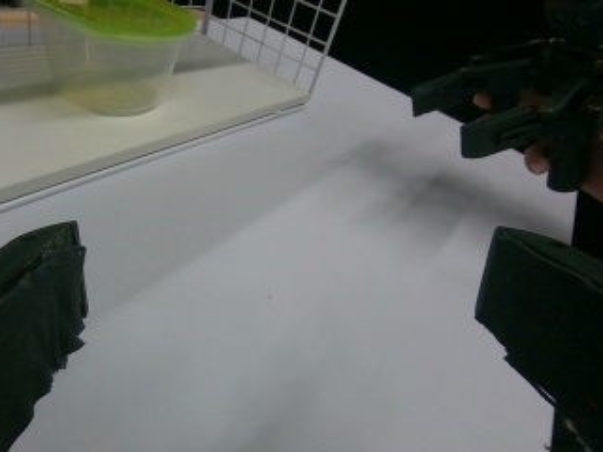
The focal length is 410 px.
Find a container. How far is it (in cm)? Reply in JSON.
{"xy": [114, 40], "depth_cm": 23.5}
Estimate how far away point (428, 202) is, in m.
0.34
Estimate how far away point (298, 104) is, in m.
0.41
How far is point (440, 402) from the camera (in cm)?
19.4
